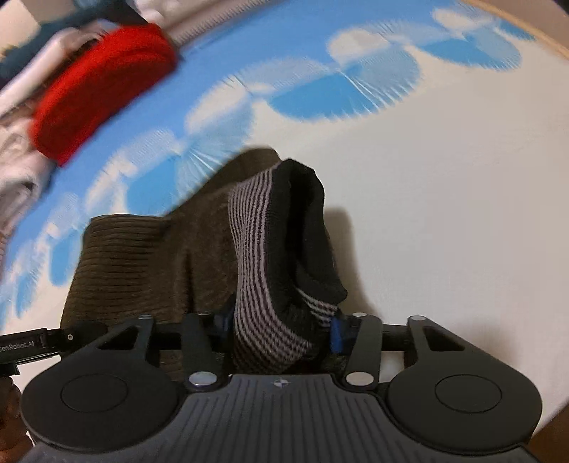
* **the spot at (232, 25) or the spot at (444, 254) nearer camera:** the spot at (444, 254)
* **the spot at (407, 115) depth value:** 0.29 m
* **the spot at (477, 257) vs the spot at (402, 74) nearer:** the spot at (477, 257)
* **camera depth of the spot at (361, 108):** 0.32 m
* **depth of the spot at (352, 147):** 0.29 m
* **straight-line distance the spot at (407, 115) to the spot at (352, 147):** 0.10 m
